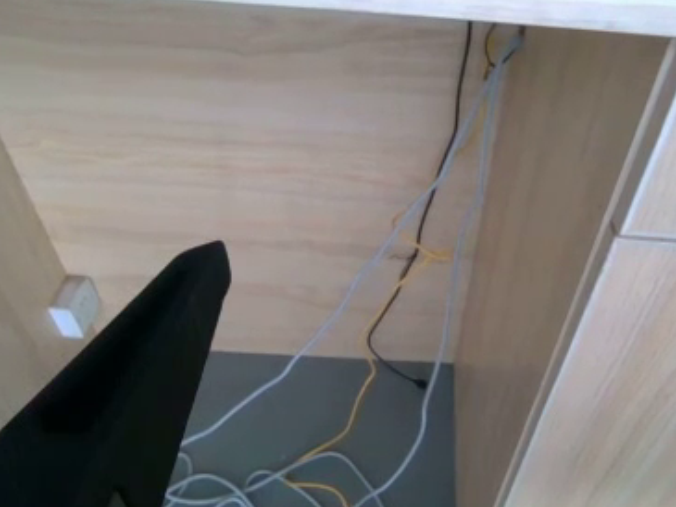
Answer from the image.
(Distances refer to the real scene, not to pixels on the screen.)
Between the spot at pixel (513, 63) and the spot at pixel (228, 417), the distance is 83.2cm.
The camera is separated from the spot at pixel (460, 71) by 82.1cm.
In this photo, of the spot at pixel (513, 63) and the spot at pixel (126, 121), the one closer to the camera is the spot at pixel (513, 63).
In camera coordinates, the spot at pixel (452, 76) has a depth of 83.0cm.
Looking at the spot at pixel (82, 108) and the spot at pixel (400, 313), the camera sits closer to the spot at pixel (82, 108).
